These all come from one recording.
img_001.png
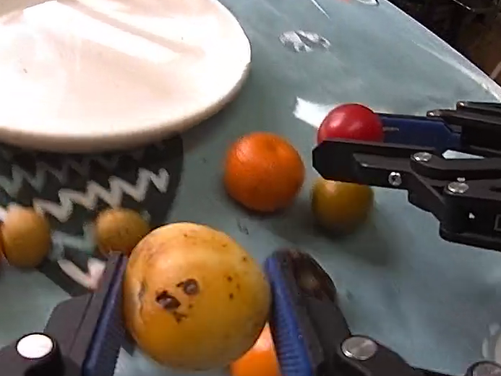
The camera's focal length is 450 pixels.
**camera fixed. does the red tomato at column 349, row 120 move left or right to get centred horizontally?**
left

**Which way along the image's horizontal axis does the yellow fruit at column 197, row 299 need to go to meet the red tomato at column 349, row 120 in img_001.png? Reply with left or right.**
right

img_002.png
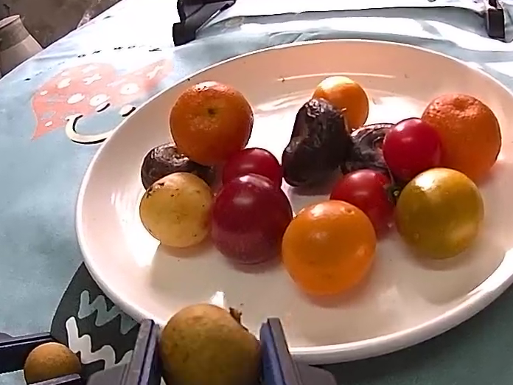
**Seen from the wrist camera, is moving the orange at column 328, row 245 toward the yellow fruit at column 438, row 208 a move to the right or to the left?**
right

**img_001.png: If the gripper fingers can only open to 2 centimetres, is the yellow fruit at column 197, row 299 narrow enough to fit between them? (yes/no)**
no

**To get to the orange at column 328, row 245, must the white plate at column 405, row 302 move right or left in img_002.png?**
left

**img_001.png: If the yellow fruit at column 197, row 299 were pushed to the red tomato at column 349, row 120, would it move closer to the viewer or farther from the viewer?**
farther

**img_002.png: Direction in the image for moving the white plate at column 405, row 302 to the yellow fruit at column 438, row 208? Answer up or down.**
up

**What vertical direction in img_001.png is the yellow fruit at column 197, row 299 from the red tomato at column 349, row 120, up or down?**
down

